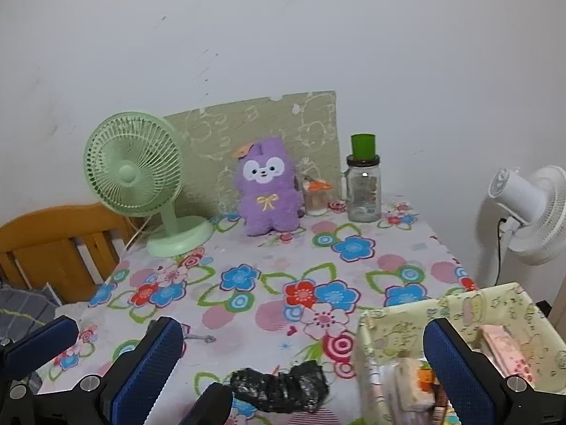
The breadth of the purple plush rabbit is about 12.6 centimeters.
Of the yellow cartoon-print fabric box and the white fan, the more remote from the camera is the white fan.
